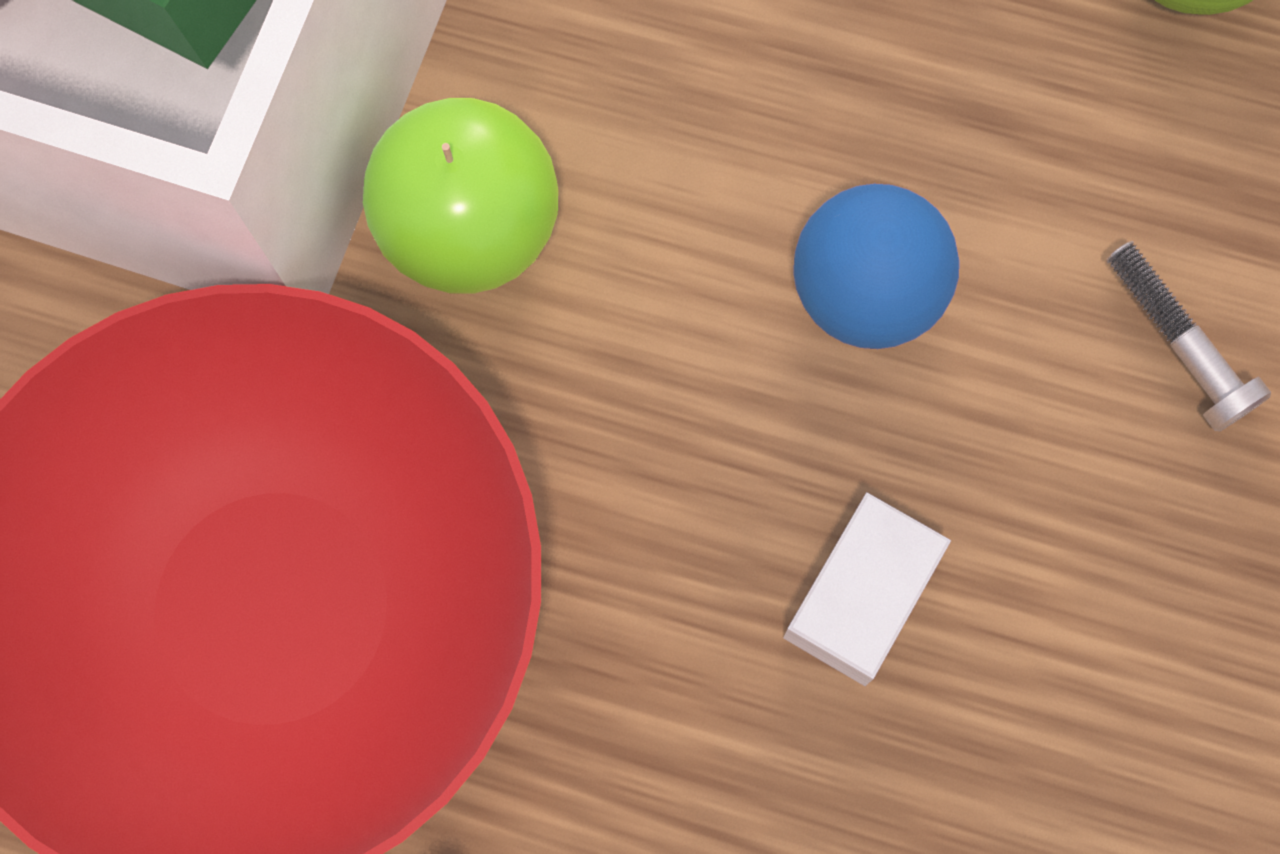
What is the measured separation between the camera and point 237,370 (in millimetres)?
567

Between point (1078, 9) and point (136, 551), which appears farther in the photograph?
point (1078, 9)

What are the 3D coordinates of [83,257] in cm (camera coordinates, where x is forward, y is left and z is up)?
(60.8, 20.5, 6.2)

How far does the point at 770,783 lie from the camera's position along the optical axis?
55.5 centimetres

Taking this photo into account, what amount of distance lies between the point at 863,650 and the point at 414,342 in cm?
17.7

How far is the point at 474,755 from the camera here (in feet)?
1.64

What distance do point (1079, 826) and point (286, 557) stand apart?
0.931ft

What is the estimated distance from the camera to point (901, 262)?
0.54 meters

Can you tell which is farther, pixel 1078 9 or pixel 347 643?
pixel 1078 9

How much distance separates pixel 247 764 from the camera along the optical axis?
21.80 inches

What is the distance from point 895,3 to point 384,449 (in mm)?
257

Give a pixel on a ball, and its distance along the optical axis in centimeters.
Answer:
(876,266), 54.4 centimeters

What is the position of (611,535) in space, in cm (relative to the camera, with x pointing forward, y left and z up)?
(57.8, 1.0, -3.8)

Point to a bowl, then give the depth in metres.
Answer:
(253, 580), 0.572 metres

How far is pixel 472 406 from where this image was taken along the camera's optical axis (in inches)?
20.98

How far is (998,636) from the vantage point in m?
0.57

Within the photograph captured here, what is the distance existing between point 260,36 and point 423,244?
0.09m

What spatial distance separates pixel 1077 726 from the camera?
0.56m
